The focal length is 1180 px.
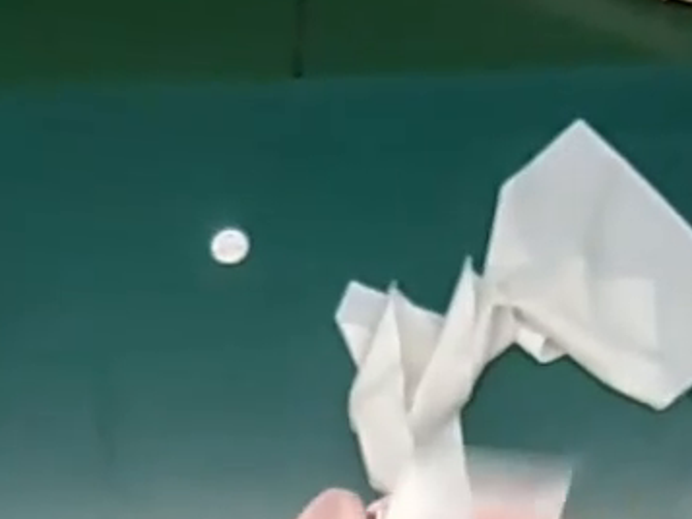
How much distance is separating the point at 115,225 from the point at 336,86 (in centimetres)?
15.0

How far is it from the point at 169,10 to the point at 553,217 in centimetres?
26.5

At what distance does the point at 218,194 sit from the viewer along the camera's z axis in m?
0.69

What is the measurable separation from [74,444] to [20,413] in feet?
0.11

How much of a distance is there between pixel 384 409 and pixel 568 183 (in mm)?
163

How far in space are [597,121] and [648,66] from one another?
0.148 feet

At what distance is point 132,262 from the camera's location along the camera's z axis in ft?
2.23

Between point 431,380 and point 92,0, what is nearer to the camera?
point 431,380

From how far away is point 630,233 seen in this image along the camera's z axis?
2.101ft

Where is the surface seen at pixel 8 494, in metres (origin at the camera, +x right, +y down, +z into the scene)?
(-0.173, 0.123, 0.645)

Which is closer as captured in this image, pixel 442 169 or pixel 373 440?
pixel 373 440

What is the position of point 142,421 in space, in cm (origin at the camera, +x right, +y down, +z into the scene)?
(-10.7, 8.8, 65.6)

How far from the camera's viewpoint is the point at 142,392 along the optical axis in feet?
2.17

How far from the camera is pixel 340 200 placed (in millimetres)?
688

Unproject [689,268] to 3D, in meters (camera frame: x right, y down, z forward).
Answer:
(0.190, 0.004, 0.633)

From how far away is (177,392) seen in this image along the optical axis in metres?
0.66

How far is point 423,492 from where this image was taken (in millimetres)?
276

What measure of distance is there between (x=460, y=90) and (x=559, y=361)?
17.8cm

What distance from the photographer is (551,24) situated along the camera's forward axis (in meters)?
0.70

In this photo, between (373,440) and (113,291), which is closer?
(373,440)

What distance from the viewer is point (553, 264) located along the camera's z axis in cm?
64.1
